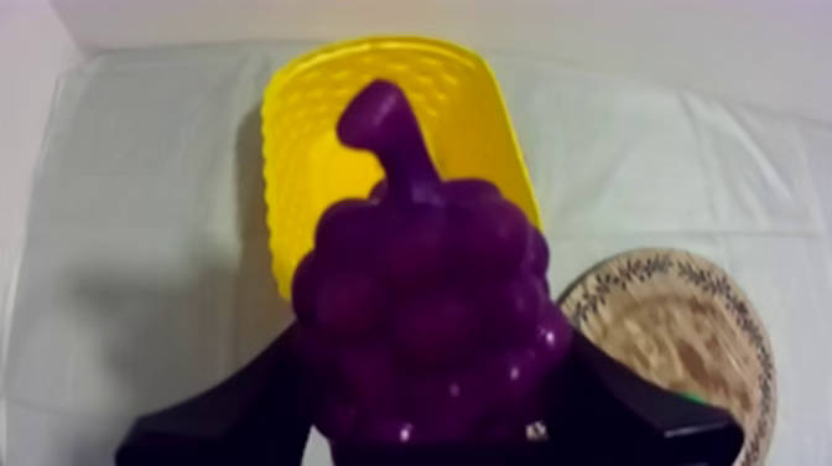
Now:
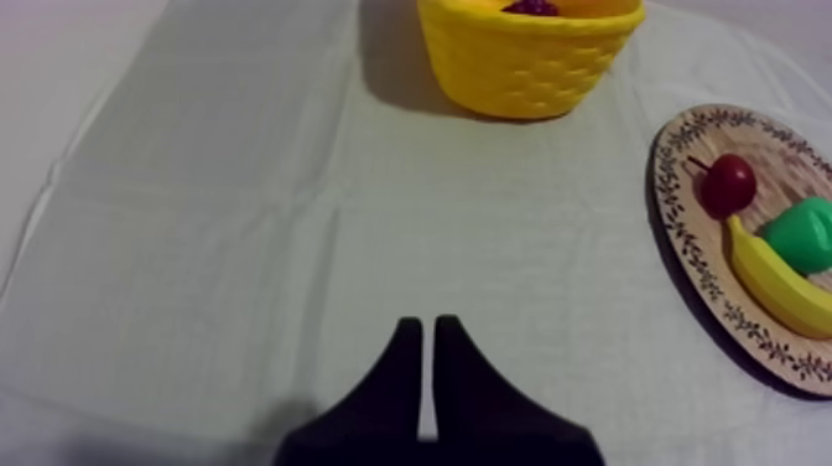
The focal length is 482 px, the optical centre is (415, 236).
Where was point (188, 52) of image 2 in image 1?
[73, 228]
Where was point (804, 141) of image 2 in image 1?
[723, 277]
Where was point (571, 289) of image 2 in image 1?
out of view
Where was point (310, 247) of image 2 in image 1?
out of view
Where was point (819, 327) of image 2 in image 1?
out of view
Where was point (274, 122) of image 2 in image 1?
[169, 341]
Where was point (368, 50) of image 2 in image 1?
[246, 227]
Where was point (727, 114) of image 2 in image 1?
[639, 264]
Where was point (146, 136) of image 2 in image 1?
[63, 352]
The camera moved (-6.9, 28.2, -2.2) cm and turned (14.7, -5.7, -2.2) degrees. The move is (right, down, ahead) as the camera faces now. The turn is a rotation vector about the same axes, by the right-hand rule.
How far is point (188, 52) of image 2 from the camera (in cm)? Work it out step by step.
Same point in image 1: (73, 228)
Lens distortion: too large to triangulate
Depth ≈ 44.5 cm
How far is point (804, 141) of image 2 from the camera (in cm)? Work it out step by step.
Same point in image 1: (723, 277)
Lens distortion: too large to triangulate
Depth ≈ 41.6 cm
